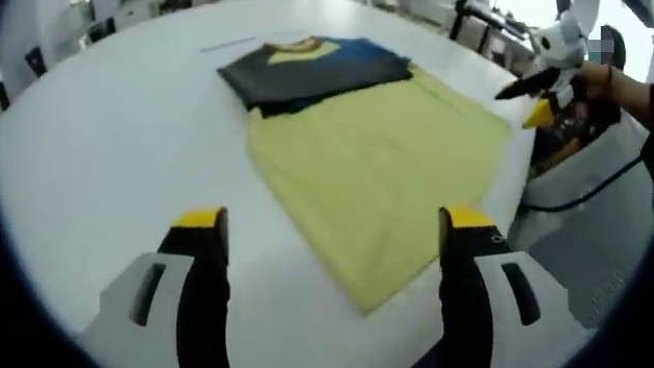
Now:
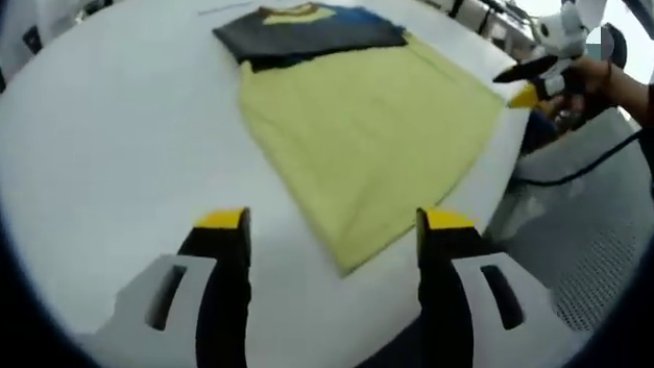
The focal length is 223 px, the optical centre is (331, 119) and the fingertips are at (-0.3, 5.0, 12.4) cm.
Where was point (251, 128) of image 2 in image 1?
[264, 177]
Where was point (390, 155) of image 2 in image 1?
[402, 199]
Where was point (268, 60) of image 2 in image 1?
[277, 106]
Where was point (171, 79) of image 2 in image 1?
[179, 124]
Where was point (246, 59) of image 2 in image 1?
[256, 106]
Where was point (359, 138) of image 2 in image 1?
[371, 184]
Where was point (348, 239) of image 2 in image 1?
[366, 281]
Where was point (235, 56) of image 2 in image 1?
[243, 102]
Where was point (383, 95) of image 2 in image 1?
[392, 137]
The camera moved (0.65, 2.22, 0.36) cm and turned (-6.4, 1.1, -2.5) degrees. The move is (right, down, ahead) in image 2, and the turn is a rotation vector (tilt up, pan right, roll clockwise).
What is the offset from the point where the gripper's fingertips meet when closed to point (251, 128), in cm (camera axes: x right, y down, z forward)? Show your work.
In image 1: (264, 177)
Lens distortion: too large to triangulate
Estimated depth ≈ 19.9 cm
Right of the camera ≈ -7.5 cm
Down from the camera ≈ 0.8 cm
Offset = (right, down, depth) - fingertips = (-7.5, 0.8, 19.9) - (-0.3, 5.0, 12.4) = (-7.2, -4.2, 7.5) cm
Would closing now pinch that exact spot? no
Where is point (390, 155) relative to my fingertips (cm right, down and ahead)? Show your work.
In image 1: (402, 199)
Lens distortion: too large to triangulate
Estimated depth ≈ 20.1 cm
Right of the camera ≈ 5.5 cm
Down from the camera ≈ 3.4 cm
Offset = (right, down, depth) - fingertips = (5.5, 3.4, 20.1) - (-0.3, 5.0, 12.4) = (5.8, -1.6, 7.7) cm
Would closing now pinch that exact spot? no
